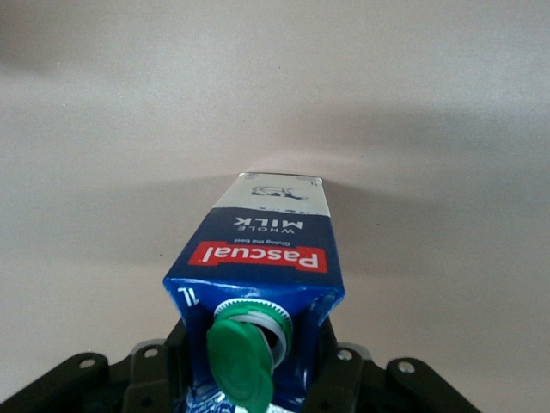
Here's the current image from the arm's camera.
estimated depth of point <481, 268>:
32.3cm
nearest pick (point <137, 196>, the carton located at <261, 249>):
The carton located at <261, 249>
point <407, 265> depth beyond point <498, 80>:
5.5cm
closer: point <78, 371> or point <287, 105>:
Point <78, 371>
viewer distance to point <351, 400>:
8.6cm
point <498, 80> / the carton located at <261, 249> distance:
25.8cm
